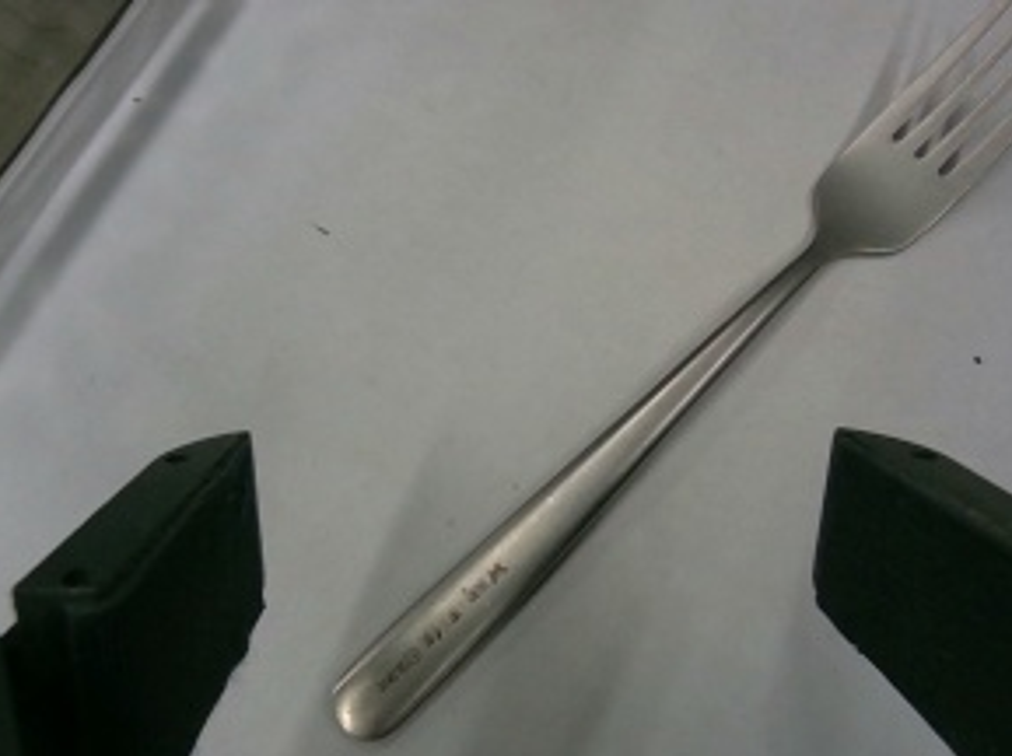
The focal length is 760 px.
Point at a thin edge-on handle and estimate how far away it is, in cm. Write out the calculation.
Pixel: (432, 638)
Edges: (342, 727), (822, 261)
Apparent span = sqrt((822 - 342)^2 + (727 - 261)^2) = 669 px
True span ≈ 12.9 cm
Depth = focal length * true span / apparent span = 760 * 12.9 / 669 = 14.7 cm
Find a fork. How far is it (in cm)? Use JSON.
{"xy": [929, 145], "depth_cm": 16.0}
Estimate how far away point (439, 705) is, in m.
0.131
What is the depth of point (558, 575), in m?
0.137
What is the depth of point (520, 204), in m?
0.160
